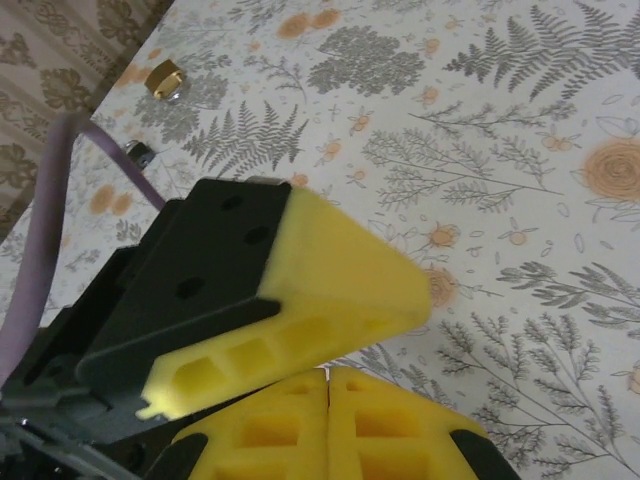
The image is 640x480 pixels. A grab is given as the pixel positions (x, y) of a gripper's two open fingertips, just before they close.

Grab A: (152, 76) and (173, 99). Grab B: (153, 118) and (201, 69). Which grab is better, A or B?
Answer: A

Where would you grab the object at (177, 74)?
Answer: [[149, 101], [185, 64]]

